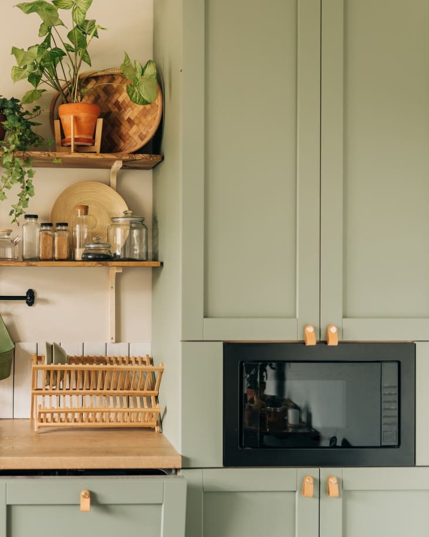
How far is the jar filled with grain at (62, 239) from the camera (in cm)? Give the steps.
Edge pixels: (62, 222), (62, 261)
Real size ≈ 13.5 cm
Apparent size = 261 - 222 = 39 px
Focal length ≈ 650 px
Distance from the camera = focal length · real size / apparent size = 650 · 13.5 / 39 = 225.0 cm
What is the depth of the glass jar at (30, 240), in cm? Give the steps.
Edge pixels: (30, 214), (30, 260)
Real size ≈ 16.6 cm
Apparent size = 260 - 214 = 46 px
Distance from the camera = focal length · real size / apparent size = 650 · 16.6 / 46 = 234.6 cm
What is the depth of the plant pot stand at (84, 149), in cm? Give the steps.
Edge pixels: (54, 136), (101, 136)
Real size ≈ 16.9 cm
Apparent size = 101 - 54 = 47 px
Distance from the camera = focal length · real size / apparent size = 650 · 16.9 / 47 = 233.7 cm
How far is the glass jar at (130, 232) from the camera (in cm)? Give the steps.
Edge pixels: (128, 209), (127, 260)
Real size ≈ 18.0 cm
Apparent size = √((128 - 127)² + (260 - 209)²) = 51 px
Distance from the camera = focal length · real size / apparent size = 650 · 18.0 / 51 = 229.4 cm
